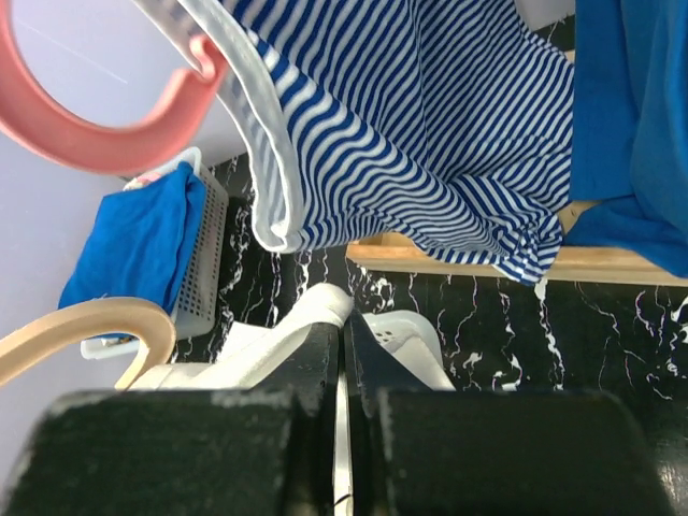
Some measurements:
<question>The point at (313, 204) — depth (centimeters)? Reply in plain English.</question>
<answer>The point at (313, 204) has a depth from the camera of 21.0 cm.</answer>
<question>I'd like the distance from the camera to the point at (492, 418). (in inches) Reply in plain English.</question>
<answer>Along the camera's viewing axis, the point at (492, 418) is 1.3 in out.</answer>
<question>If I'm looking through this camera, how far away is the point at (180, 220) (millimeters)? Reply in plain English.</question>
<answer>In camera coordinates, the point at (180, 220) has a depth of 661 mm.</answer>
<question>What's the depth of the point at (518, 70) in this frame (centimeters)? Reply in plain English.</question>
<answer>The range from the camera to the point at (518, 70) is 40.3 cm.</answer>
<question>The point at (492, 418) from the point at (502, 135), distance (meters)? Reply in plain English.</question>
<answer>A string stretched from the point at (492, 418) to the point at (502, 135) would measure 0.419 m.</answer>
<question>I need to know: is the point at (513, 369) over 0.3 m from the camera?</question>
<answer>Yep</answer>
